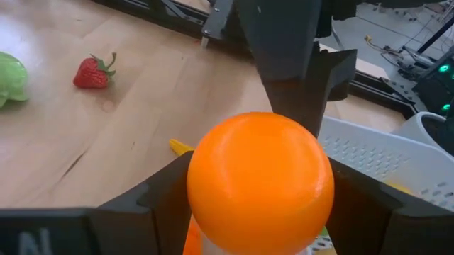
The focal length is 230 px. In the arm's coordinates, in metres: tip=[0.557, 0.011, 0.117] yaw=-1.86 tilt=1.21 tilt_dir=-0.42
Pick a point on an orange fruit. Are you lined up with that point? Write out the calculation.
Orange fruit: pixel (260, 181)
Spot straight below the gripper: (248, 164)
Error right in the image: about -0.009 m, after correcting for the viewing angle (in raw pixels, the point is right of the landing spot)
Error up in the image: about -0.029 m
Image right, in the arm's axes = (cos(yaw), sin(yaw)) = (cos(-1.86), sin(-1.86)) = (-0.285, -0.958)
Image up, in the arm's axes = (-sin(yaw), cos(yaw)) = (0.958, -0.285)
Move = error right * image right + error up * image up = -0.009 * (-0.285, -0.958) + (-0.029) * (0.958, -0.285) = (-0.025, 0.017) m
New position = tip + move = (0.557, 0.011) + (-0.025, 0.017) = (0.532, 0.028) m
Length of the move = sqrt((-0.025)^2 + 0.017^2) = 0.030 m
Lined up (within 0.02 m)? 0.030 >= 0.02, so no
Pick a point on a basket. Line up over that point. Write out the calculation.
Basket: pixel (391, 158)
Spot straight below the gripper: (248, 164)
Error right in the image: about 0.196 m
Error up in the image: about 0.092 m
Image right, in the arm's axes = (cos(yaw), sin(yaw)) = (cos(-1.86), sin(-1.86)) = (-0.285, -0.958)
Image up, in the arm's axes = (-sin(yaw), cos(yaw)) = (0.958, -0.285)
Move = error right * image right + error up * image up = 0.196 * (-0.285, -0.958) + 0.092 * (0.958, -0.285) = (0.032, -0.214) m
New position = tip + move = (0.557, 0.011) + (0.032, -0.214) = (0.589, -0.203) m
Length of the move = sqrt(0.032^2 + (-0.214)^2) = 0.216 m
Already lined up (within 0.02 m)? 0.216 >= 0.02, so no
